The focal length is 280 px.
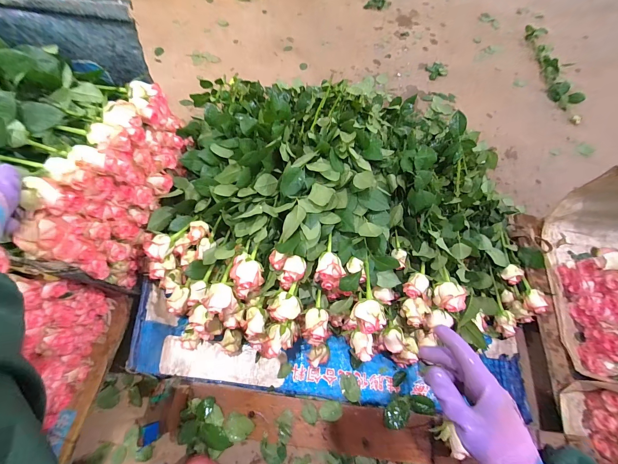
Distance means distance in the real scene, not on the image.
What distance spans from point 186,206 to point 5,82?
0.326 m

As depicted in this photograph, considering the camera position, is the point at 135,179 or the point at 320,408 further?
the point at 320,408

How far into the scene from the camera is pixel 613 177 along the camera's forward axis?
55.3 centimetres

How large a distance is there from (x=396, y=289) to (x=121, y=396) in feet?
2.064

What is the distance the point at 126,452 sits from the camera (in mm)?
552

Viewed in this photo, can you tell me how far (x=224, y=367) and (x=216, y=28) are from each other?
129.1cm

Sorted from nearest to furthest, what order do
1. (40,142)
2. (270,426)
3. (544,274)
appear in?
(40,142) < (270,426) < (544,274)

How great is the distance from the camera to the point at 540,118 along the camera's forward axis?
1.013m

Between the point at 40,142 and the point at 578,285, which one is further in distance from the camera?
the point at 578,285

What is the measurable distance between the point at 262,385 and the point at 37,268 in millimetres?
459

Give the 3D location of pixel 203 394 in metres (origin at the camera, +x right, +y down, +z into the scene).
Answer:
(-0.227, 0.350, 0.593)

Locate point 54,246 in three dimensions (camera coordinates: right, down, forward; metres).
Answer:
(-0.342, 0.020, 0.371)

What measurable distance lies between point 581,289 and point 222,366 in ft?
2.648

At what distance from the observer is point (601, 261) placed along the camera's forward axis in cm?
54.8

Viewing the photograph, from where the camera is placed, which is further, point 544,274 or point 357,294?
point 544,274

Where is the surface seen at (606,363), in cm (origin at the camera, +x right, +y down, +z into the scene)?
(57.6, 25.5, 53.3)

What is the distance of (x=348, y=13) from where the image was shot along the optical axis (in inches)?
48.72

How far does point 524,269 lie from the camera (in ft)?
2.238

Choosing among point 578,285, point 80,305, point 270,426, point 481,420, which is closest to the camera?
point 481,420

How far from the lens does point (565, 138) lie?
0.954 m

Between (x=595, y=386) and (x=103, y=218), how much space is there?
93.7cm

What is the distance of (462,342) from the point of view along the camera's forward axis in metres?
0.314

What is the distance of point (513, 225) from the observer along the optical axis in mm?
754
